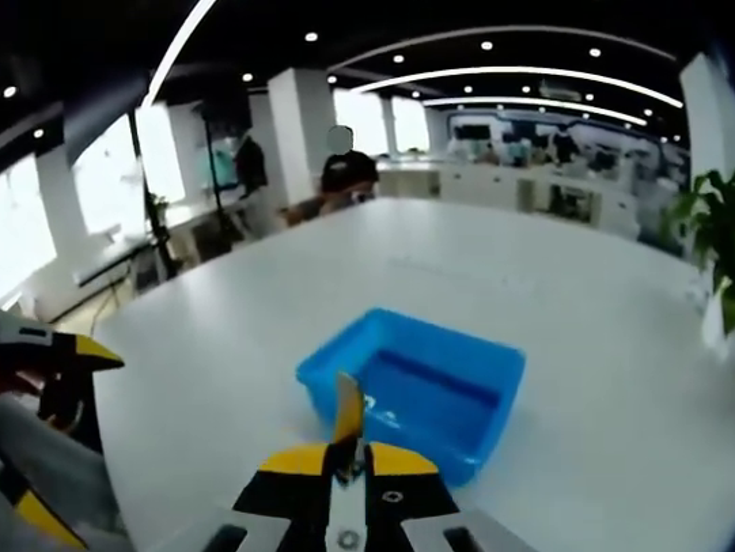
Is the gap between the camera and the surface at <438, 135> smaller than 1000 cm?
yes
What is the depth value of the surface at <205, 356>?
Somewhere near 33.6 cm.
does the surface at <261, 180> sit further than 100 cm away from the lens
yes
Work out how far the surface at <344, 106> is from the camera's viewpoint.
Roughly 452.0 cm from the viewpoint.
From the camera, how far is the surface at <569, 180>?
About 200.7 cm.
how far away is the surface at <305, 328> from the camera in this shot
Approximately 38.2 cm.
